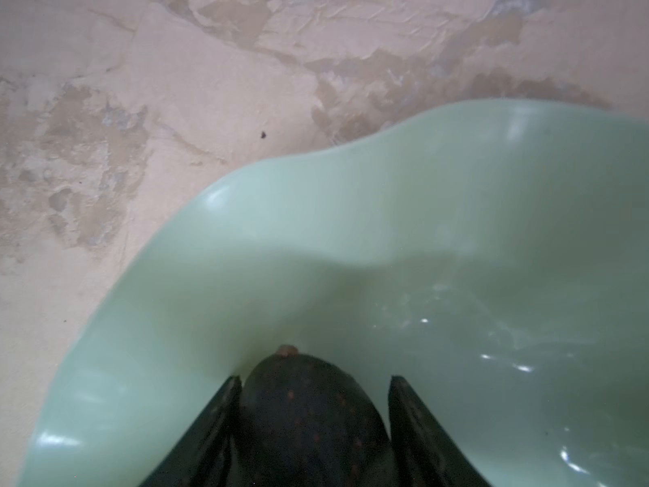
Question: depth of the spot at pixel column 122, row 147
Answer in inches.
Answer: 5.8

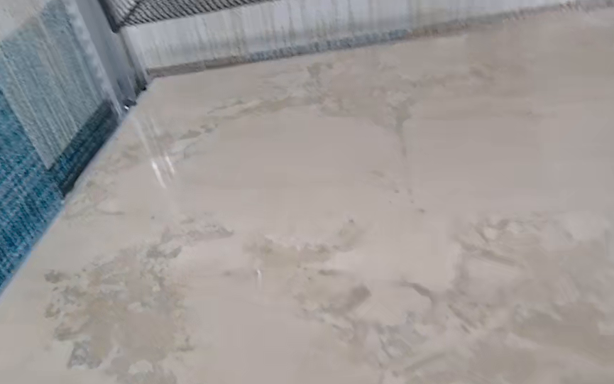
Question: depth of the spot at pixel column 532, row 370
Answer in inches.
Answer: 8.3

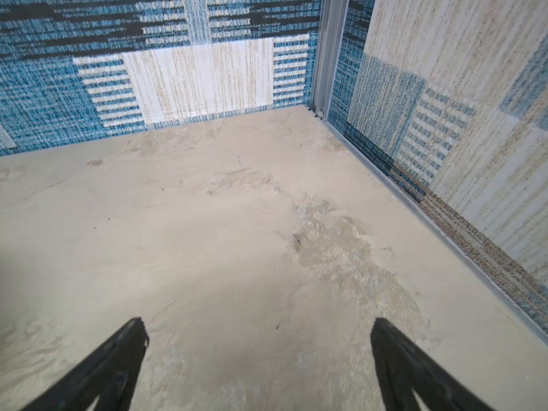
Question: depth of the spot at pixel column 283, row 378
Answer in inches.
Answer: 6.6

